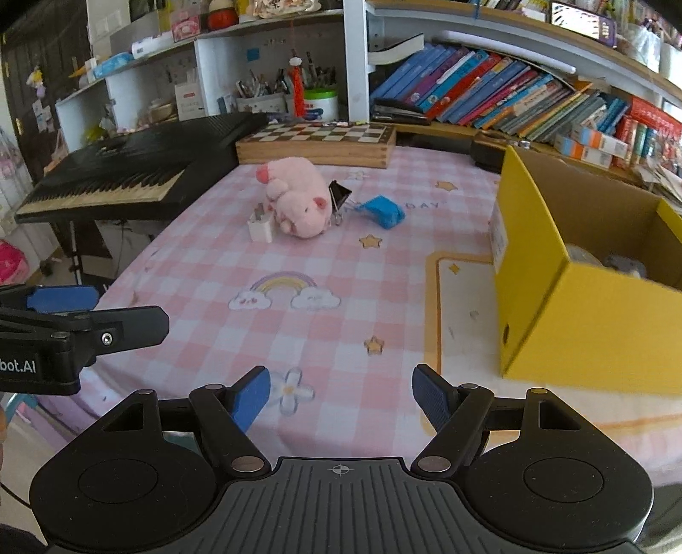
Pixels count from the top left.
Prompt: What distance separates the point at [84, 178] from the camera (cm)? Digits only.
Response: 60.2

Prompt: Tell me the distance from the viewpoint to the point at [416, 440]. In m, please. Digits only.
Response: 0.191

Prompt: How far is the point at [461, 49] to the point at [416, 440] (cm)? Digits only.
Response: 71.1

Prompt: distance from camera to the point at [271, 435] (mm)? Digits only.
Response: 200

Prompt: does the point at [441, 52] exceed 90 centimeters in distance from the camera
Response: no

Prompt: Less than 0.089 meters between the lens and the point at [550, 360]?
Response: no

